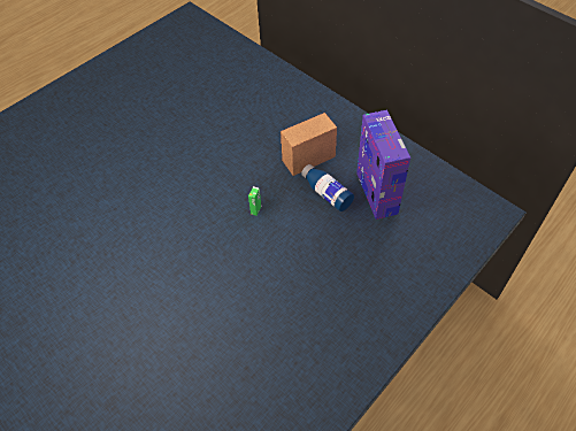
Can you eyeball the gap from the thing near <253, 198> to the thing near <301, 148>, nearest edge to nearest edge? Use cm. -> 10.4
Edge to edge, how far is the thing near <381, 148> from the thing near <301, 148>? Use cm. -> 6.6
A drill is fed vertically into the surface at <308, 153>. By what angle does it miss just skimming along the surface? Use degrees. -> 0
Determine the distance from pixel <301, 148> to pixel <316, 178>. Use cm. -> 7.0
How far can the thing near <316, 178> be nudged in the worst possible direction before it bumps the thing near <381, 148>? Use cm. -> 3.1
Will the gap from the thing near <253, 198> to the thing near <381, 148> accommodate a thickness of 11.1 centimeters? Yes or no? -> Yes.
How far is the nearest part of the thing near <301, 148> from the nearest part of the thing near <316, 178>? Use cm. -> 1.1
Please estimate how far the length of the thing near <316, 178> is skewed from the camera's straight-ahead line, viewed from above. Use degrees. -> 40
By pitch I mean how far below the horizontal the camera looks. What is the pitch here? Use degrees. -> 56
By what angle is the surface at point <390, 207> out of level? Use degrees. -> 90
